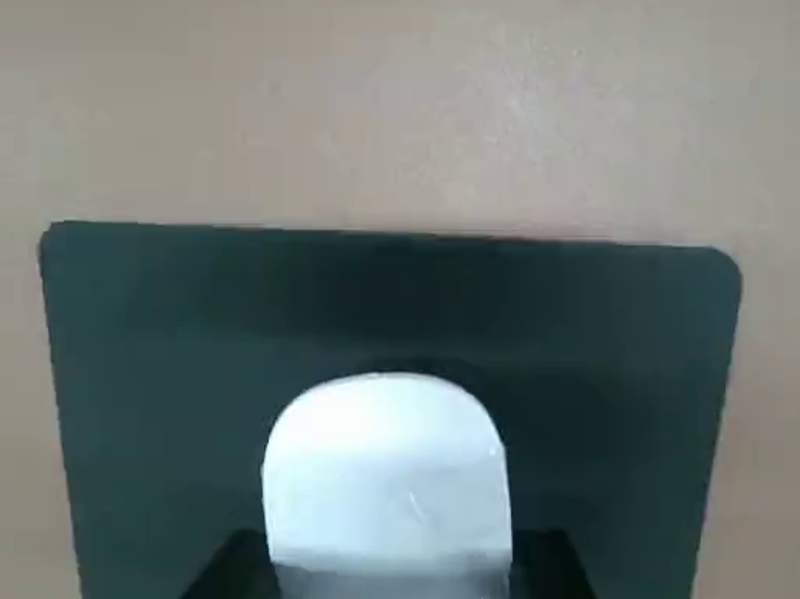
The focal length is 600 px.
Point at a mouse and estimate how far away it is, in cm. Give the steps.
Pixel: (386, 478)
Endpoints: (267, 550), (511, 550)
Apparent span = 511 − 267 = 244 px
Actual span ≈ 5.4 cm
Depth = focal length × actual span ÷ apparent span = 600 × 5.4 ÷ 244 = 13.3 cm
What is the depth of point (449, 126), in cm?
16.4
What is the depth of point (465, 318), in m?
0.17
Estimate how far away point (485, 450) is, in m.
0.13
